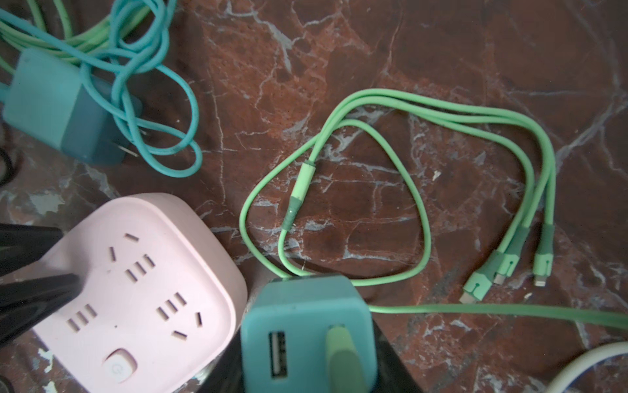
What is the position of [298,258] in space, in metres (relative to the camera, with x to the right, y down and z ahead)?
(-0.005, 0.038, 0.148)

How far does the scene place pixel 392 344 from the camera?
0.506ft

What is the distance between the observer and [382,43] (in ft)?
0.442

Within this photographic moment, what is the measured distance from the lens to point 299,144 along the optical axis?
14.0 centimetres

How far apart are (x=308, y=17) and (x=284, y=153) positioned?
0.077m

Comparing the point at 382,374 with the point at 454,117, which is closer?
the point at 382,374

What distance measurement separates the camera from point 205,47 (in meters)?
0.135

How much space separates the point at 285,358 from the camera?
0.219 feet

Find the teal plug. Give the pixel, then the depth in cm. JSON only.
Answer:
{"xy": [298, 299], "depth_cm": 7.2}

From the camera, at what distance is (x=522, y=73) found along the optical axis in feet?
0.449

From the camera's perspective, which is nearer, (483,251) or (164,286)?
(164,286)

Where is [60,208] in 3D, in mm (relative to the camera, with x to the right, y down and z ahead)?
(-160, 6, 144)

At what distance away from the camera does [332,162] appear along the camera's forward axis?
0.465 feet

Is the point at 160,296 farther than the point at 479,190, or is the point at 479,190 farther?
the point at 479,190

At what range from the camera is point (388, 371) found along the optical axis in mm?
63

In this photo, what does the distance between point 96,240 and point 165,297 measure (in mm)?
44

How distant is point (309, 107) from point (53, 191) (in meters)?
0.172

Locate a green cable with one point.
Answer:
(339,354)

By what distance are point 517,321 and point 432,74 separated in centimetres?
16.7
